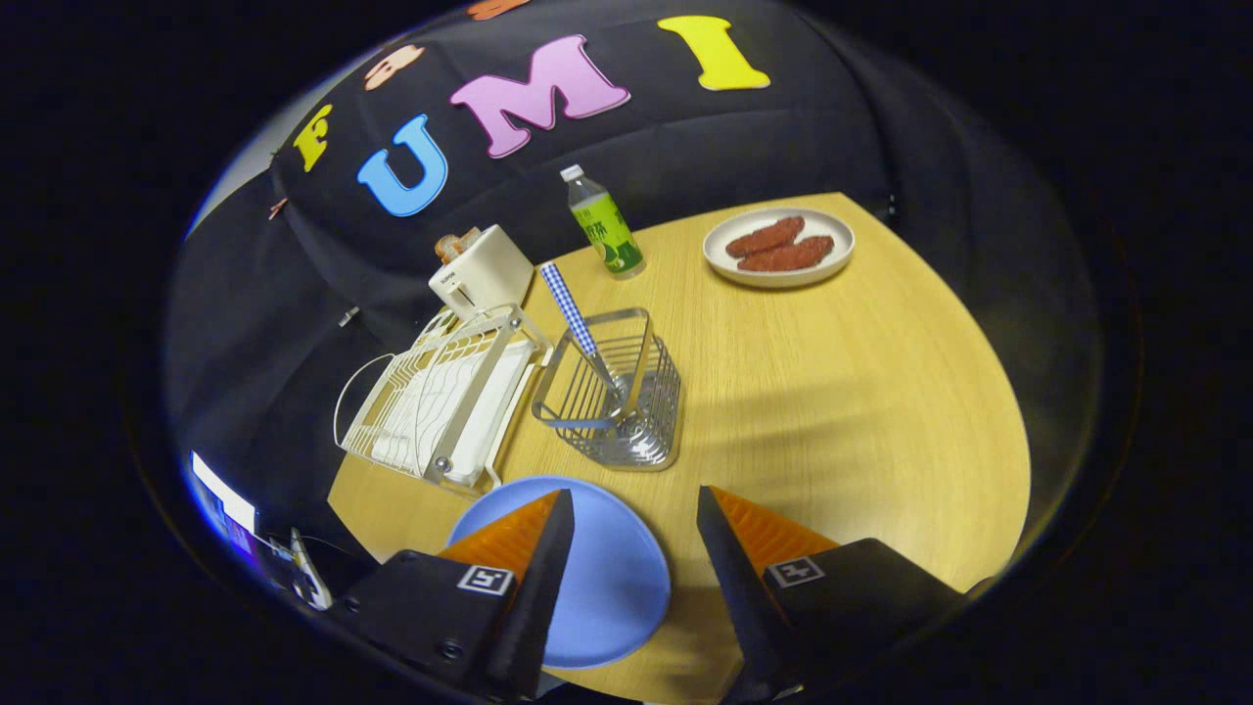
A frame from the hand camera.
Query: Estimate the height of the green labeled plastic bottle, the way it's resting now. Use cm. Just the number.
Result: 20.0
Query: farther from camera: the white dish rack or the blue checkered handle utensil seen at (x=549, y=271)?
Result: white dish rack
